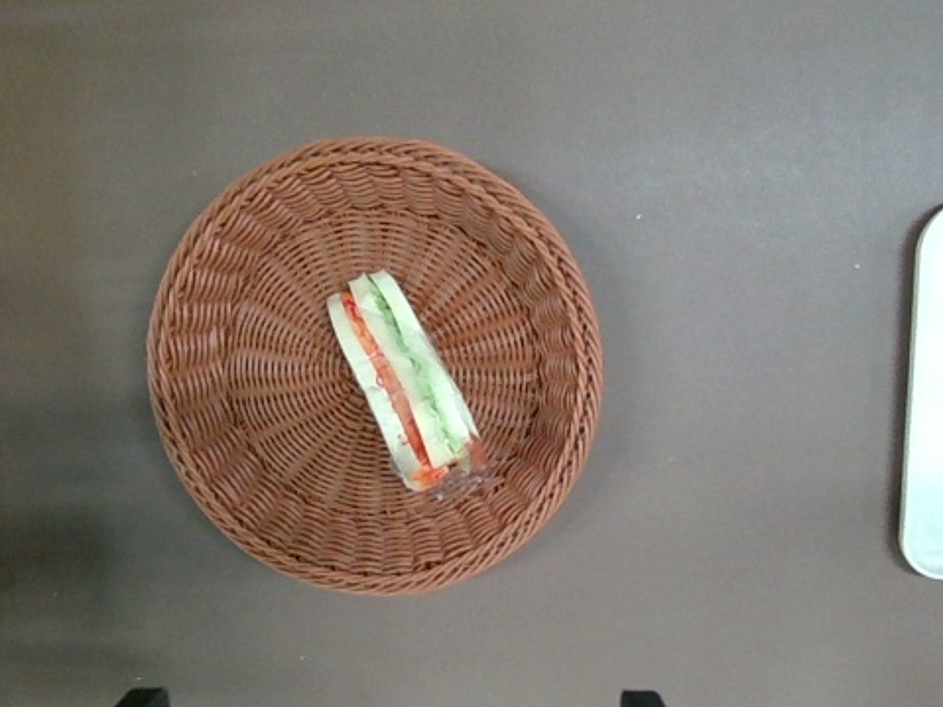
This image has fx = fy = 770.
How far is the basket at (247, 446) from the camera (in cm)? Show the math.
Actual span ≈ 29.2 cm
Edges: (374, 138), (374, 593)
Span in pixels = 593 − 138 = 455 px
Depth = focal length × actual span ÷ span in pixels = 770 × 29.2 ÷ 455 = 49.4 cm
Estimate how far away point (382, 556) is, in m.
0.536
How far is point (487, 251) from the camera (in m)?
0.507
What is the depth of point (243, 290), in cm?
52.3
